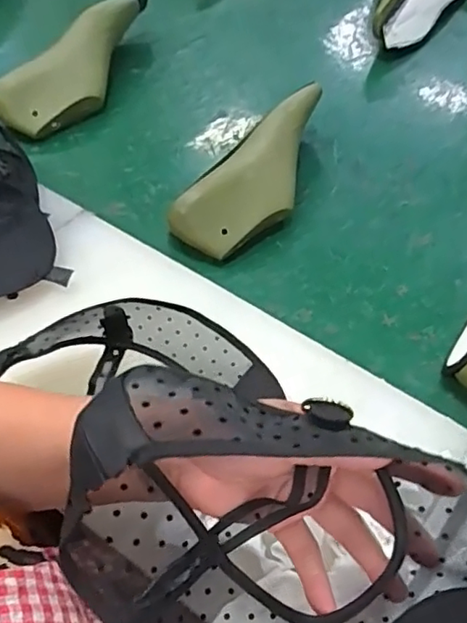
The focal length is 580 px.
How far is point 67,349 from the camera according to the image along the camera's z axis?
0.543 meters

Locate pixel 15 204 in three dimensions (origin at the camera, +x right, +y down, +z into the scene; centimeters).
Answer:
(-22.7, -11.0, 64.6)

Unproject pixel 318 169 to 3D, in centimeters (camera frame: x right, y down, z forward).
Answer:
(11.1, -18.0, 76.8)

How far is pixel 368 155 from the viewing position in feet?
2.577

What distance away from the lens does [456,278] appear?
0.637 m

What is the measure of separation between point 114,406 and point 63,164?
2.039 feet

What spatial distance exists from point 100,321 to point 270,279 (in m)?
0.207

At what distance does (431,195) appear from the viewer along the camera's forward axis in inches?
28.97

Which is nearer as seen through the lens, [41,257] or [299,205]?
[41,257]

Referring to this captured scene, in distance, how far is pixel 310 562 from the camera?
312 mm

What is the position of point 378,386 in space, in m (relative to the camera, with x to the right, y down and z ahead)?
(0.128, 0.067, 0.500)

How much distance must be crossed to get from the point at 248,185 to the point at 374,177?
0.191 metres

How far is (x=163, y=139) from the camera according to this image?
32.64 inches

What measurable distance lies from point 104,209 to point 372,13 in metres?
0.517

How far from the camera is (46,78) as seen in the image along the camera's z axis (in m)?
0.843

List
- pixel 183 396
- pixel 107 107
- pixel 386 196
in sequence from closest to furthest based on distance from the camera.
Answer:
pixel 183 396 → pixel 386 196 → pixel 107 107

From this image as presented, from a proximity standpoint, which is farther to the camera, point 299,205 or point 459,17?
point 459,17

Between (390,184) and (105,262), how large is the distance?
1.231 feet

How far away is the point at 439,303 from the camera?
2.019 ft

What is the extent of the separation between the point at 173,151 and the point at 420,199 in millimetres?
326

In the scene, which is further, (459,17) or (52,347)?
(459,17)

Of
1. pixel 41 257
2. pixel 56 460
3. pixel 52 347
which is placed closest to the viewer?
pixel 56 460

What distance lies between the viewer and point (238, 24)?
106.0cm
